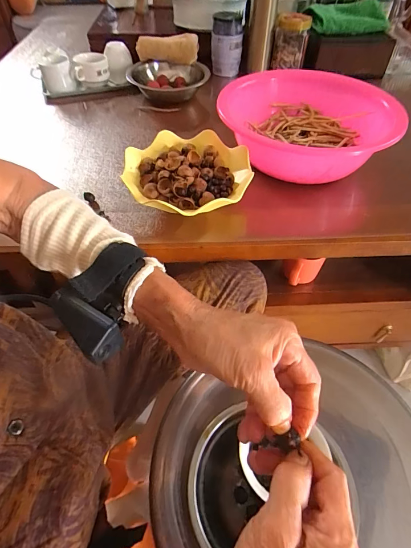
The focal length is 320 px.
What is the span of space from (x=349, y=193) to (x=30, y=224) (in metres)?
0.48

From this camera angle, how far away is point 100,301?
267 millimetres

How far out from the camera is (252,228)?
1.763 feet

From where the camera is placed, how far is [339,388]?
344 mm

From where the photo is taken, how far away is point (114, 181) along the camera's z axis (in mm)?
569

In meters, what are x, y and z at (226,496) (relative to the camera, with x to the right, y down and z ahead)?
(0.021, 0.222, 0.329)

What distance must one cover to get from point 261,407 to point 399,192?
0.52 meters

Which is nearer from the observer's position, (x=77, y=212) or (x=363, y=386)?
(x=77, y=212)

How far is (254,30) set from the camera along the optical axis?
3.025 ft

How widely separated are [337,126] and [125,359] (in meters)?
0.58

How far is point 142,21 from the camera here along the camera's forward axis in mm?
1106

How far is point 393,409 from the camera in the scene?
0.31 m

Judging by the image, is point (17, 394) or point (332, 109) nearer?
point (17, 394)

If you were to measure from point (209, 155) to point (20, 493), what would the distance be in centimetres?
48.4

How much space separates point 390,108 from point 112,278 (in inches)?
22.65

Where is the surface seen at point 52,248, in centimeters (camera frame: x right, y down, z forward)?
(-13.2, -2.2, 28.2)

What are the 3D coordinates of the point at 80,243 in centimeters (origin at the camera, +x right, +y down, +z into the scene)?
(-10.5, -2.6, 27.3)

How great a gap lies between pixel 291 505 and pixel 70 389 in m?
0.24

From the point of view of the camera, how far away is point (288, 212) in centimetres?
52.2

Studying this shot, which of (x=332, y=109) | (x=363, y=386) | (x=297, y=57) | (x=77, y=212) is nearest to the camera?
(x=77, y=212)

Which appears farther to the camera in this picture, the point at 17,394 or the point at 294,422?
the point at 17,394

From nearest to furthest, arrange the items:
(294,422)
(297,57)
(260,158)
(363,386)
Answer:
(294,422)
(363,386)
(260,158)
(297,57)

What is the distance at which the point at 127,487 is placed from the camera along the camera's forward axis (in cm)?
66.8
